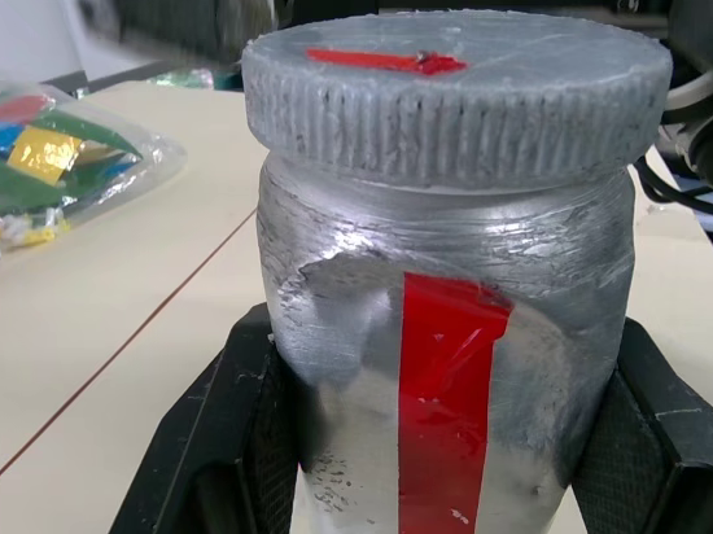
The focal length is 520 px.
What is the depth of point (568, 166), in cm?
5.3
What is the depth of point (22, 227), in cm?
35.2
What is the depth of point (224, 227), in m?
0.417
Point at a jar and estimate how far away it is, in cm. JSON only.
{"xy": [447, 384], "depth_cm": 6.0}
